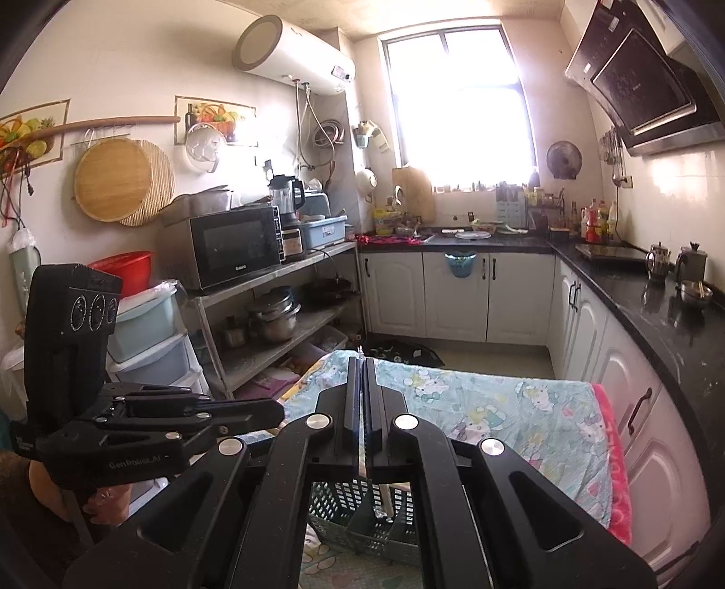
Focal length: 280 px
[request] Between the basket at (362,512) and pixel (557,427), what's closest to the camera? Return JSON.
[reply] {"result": "basket at (362,512)"}
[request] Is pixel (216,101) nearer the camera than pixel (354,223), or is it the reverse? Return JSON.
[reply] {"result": "pixel (216,101)"}
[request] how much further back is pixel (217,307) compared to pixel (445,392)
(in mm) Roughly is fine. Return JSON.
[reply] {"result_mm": 699}
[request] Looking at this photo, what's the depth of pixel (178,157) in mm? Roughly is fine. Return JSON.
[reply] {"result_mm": 1014}
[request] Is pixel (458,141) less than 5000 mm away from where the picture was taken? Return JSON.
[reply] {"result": true}
